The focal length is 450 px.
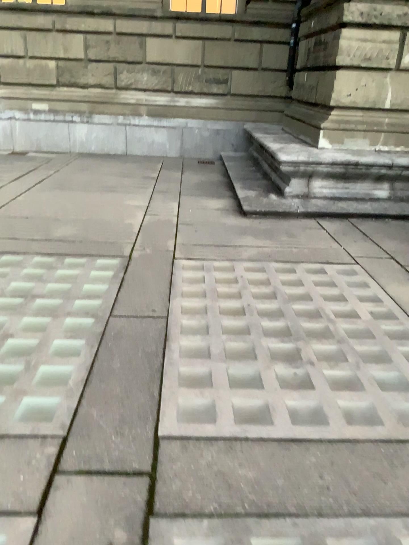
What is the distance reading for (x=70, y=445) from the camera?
1.93 m

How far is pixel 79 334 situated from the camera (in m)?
2.80

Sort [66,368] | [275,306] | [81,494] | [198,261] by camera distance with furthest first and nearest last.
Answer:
[198,261], [275,306], [66,368], [81,494]

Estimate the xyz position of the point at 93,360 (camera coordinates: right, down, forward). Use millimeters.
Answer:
(-619, 525, 2541)

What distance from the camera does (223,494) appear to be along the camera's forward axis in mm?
1733

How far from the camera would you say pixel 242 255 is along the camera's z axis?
425 cm

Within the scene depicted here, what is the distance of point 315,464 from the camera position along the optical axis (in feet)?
6.24

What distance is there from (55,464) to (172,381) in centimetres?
75

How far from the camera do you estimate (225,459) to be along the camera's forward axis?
1900 millimetres

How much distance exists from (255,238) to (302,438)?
2.91 meters

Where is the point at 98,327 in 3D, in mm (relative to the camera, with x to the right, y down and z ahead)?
(-673, 391, 2877)

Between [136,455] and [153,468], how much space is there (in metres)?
0.11

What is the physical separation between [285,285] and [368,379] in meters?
1.29

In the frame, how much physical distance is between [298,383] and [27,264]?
2476 mm

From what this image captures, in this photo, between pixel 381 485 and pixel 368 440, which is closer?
pixel 381 485

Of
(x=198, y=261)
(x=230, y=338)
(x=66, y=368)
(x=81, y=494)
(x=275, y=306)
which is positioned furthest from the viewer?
(x=198, y=261)

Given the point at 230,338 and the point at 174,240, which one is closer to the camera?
the point at 230,338

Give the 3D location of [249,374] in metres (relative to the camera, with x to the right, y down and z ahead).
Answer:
(0.25, 0.60, 2.50)

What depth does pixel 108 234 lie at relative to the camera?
4602mm

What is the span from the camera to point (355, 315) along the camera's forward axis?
10.7ft

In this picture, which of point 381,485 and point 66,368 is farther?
point 66,368

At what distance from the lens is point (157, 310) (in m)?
3.14

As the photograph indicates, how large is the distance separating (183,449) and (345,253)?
2993 mm
